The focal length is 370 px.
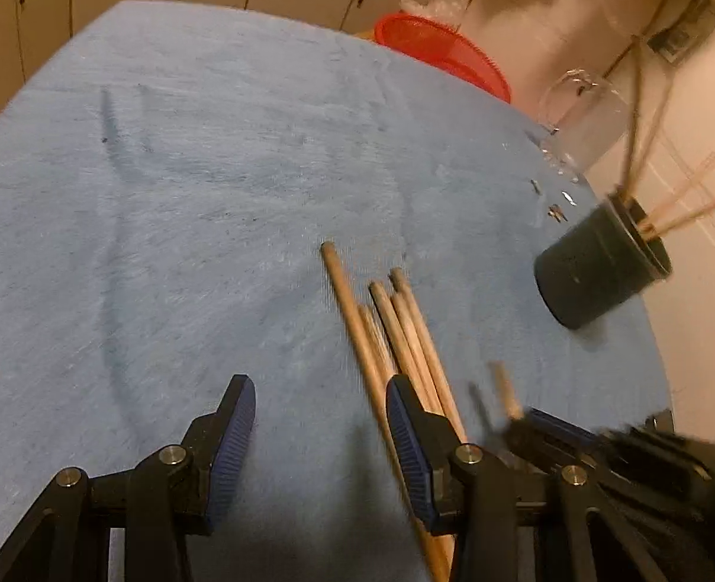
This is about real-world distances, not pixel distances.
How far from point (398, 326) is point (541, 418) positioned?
88 millimetres

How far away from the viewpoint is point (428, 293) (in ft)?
0.709

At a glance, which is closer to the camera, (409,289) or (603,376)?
(409,289)

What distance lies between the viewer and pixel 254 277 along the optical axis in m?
0.173

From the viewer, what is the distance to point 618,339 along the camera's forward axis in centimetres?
30.3

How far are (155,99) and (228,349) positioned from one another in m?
0.193

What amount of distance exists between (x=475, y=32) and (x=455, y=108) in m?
0.838

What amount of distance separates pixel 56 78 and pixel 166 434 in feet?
0.937

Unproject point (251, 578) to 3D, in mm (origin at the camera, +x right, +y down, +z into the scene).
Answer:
(-39, 115, 107)

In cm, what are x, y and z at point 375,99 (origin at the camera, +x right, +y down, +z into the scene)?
(2.1, -18.1, 31.2)

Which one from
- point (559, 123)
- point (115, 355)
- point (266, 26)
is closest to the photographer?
point (115, 355)

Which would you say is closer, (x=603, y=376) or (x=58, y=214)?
(x=58, y=214)

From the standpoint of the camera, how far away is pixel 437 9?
87.2 centimetres

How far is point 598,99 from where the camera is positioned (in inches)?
13.62

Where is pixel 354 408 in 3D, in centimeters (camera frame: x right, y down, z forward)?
(-0.1, 5.4, 16.3)

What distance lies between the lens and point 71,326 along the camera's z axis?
12.2 cm

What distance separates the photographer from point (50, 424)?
0.328 feet

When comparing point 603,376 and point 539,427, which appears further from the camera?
point 603,376

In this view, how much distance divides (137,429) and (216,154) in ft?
0.535

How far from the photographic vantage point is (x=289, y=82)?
273mm

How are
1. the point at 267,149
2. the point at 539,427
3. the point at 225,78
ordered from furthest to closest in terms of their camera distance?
1. the point at 225,78
2. the point at 267,149
3. the point at 539,427

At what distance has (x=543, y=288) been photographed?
10.56 inches

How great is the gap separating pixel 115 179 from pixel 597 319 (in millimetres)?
402
